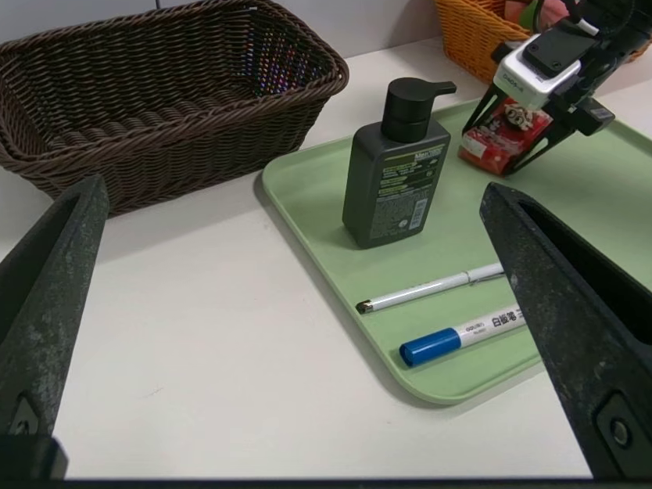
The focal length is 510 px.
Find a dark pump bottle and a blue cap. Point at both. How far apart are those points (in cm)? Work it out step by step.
Dark pump bottle: pixel (402, 143), depth ~ 34.8 cm
Blue cap: pixel (423, 349), depth ~ 33.0 cm
Difference in the image plane ~ 13.7 cm
Depth difference = 34.8 - 33.0 = 1.8 cm
Distance = sqrt(difference in the image plane**2 + depth difference**2) = sqrt(13.7**2 + 1.8**2) = 13.8 cm
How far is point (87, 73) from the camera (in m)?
0.50
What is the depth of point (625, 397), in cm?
7.5
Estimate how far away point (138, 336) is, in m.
0.36
